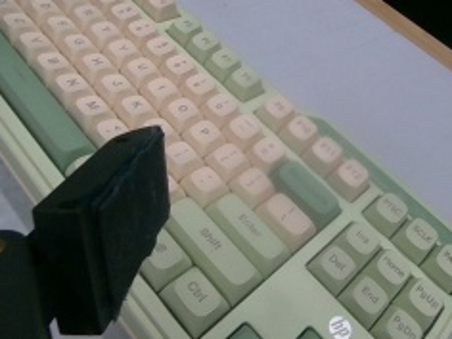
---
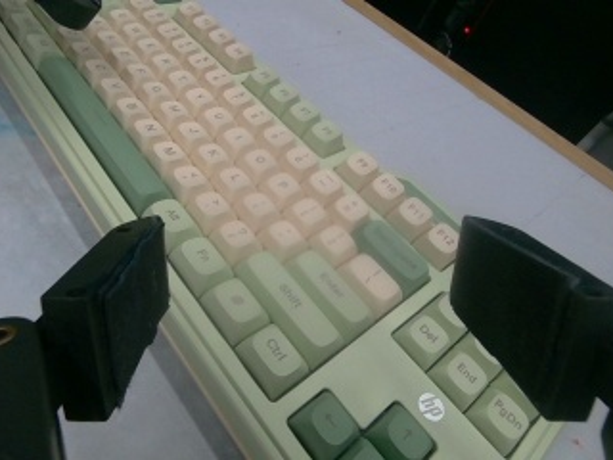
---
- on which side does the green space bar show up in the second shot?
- Left.
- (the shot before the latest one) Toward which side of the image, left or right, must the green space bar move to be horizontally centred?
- Right.
